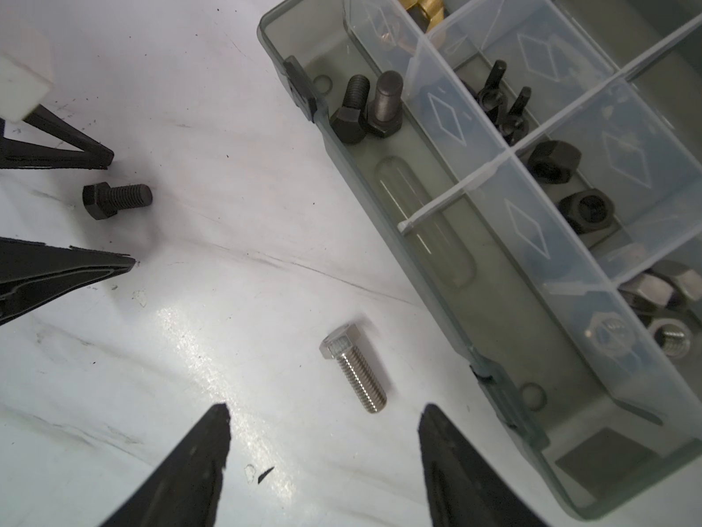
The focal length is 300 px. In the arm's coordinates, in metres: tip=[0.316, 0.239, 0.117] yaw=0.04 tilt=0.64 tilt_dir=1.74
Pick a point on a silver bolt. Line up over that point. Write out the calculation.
Silver bolt: pixel (355, 371)
Where the gripper would land: (339, 372)
Error right in the picture ≈ 0.009 m
Error up in the picture ≈ 0.002 m
Picture right, in the arm's axes = (cos(yaw), sin(yaw)) = (cos(0.04), sin(0.04)) = (0.999, 0.040)
Picture up, in the arm's axes = (-sin(yaw), cos(yaw)) = (-0.040, 0.999)
Move = error right × picture right + error up × picture up = 0.009 × (0.999, 0.040) + 0.002 × (-0.040, 0.999) = (0.009, 0.002) m
Goal = tip + move = (0.316, 0.239) + (0.009, 0.002) = (0.325, 0.241) m
Distance to move = √(0.009² + 0.002²) = 0.009 m
Already lined up (within 0.02 m)? 0.009 < 0.02, so yes
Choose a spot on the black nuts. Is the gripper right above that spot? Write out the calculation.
Black nuts: pixel (553, 161)
Where the gripper would land: (339, 372)
Error right in the picture ≈ 0.127 m
Error up in the picture ≈ 0.119 m
Picture right, in the arm's axes = (cos(yaw), sin(yaw)) = (cos(0.04), sin(0.04)) = (0.999, 0.040)
Picture up, in the arm's axes = (-sin(yaw), cos(yaw)) = (-0.040, 0.999)
Move = error right × picture right + error up × picture up = 0.127 × (0.999, 0.040) + 0.119 × (-0.040, 0.999) = (0.122, 0.124) m
Goal = tip + move = (0.316, 0.239) + (0.122, 0.124) = (0.438, 0.363) m
Distance to move = √(0.122² + 0.124²) = 0.174 m
Lined up (within 0.02 m)? 0.174 ≥ 0.02, so no
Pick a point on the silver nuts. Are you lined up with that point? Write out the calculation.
Silver nuts: pixel (665, 290)
Where the gripper would land: (339, 372)
Error right in the picture ≈ 0.174 m
Error up in the picture ≈ 0.047 m
Picture right, in the arm's axes = (cos(yaw), sin(yaw)) = (cos(0.04), sin(0.04)) = (0.999, 0.040)
Picture up, in the arm's axes = (-sin(yaw), cos(yaw)) = (-0.040, 0.999)
Move = error right × picture right + error up × picture up = 0.174 × (0.999, 0.040) + 0.047 × (-0.040, 0.999) = (0.172, 0.054) m
Goal = tip + move = (0.316, 0.239) + (0.172, 0.054) = (0.488, 0.293) m
Distance to move = √(0.172² + 0.054²) = 0.180 m
Lined up (within 0.02 m)? 0.180 ≥ 0.02, so no
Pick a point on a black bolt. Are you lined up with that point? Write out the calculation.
Black bolt: pixel (115, 199)
Where the gripper would land: (339, 372)
Error right in the picture ≈ -0.161 m
Error up in the picture ≈ 0.107 m
Picture right, in the arm's axes = (cos(yaw), sin(yaw)) = (cos(0.04), sin(0.04)) = (0.999, 0.040)
Picture up, in the arm's axes = (-sin(yaw), cos(yaw)) = (-0.040, 0.999)
Move = error right × picture right + error up × picture up = -0.161 × (0.999, 0.040) + 0.107 × (-0.040, 0.999) = (-0.165, 0.100) m
Goal = tip + move = (0.316, 0.239) + (-0.165, 0.100) = (0.151, 0.339) m
Distance to move = √((-0.165)² + 0.100²) = 0.193 m
Lined up (within 0.02 m)? 0.193 ≥ 0.02, so no
